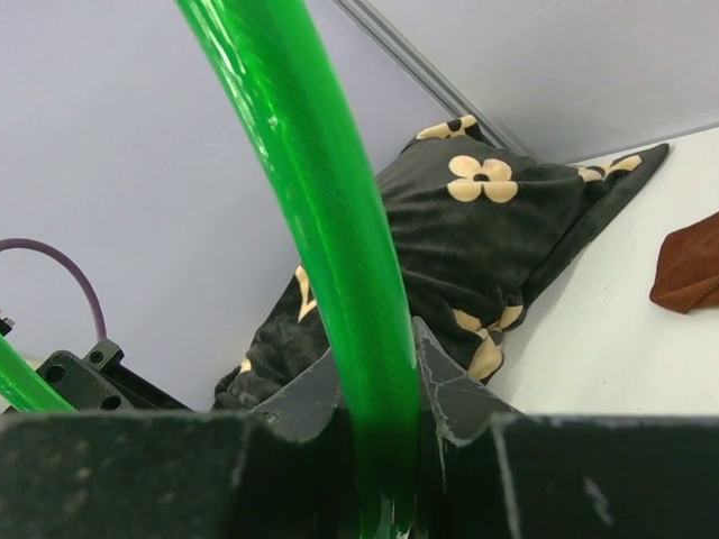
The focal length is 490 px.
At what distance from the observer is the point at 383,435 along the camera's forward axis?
0.266ft

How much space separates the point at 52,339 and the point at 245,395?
0.304 metres

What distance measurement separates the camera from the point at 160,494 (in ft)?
0.106

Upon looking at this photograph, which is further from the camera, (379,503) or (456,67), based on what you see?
(456,67)

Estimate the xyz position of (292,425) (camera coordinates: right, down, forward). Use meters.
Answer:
(-0.010, 0.023, 0.071)

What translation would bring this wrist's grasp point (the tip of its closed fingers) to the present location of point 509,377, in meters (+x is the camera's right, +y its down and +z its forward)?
(0.181, 0.119, 0.449)

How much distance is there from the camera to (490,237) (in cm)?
60.7

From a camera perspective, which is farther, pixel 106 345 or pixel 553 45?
pixel 553 45

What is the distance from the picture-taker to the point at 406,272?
0.600 metres

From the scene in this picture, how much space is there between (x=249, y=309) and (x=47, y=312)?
10.77 inches

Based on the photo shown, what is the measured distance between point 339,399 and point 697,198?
594 millimetres

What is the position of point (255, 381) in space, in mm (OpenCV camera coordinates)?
(-129, 140, 618)

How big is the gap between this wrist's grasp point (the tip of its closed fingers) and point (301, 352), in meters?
0.479

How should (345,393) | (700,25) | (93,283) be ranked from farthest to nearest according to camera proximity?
(93,283)
(700,25)
(345,393)

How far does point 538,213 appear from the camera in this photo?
618 mm

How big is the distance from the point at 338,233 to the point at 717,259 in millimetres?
497

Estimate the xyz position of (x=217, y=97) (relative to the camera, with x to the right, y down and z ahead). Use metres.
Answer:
(-0.217, -0.266, 0.763)

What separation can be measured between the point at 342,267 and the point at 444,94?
34.36 inches

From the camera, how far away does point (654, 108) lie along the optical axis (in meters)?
0.635

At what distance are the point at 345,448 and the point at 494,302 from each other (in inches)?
22.23

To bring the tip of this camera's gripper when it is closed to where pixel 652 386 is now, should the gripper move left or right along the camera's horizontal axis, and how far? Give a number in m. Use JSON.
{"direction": "right", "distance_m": 0.263}

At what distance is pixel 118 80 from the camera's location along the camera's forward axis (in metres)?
0.717

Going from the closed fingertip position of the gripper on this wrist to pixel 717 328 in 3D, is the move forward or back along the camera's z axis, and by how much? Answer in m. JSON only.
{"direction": "forward", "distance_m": 0.262}

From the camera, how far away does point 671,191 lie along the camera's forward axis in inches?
22.18

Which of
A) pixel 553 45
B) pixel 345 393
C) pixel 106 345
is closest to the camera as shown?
pixel 345 393

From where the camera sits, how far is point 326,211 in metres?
0.066

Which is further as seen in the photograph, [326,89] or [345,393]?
[345,393]
